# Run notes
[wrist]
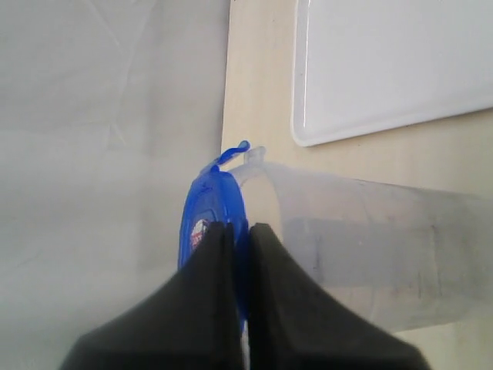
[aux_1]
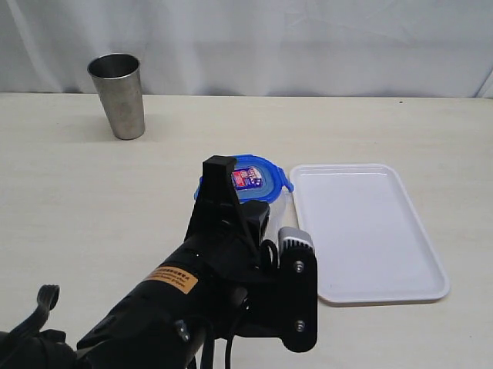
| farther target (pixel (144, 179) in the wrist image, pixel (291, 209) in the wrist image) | pixel (144, 179) in the wrist image |
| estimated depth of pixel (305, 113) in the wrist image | 16.6 inches |
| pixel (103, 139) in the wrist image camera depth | 23.0 inches |
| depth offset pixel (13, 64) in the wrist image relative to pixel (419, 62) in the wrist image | 10.1 inches |
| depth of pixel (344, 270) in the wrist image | 5.2 inches |
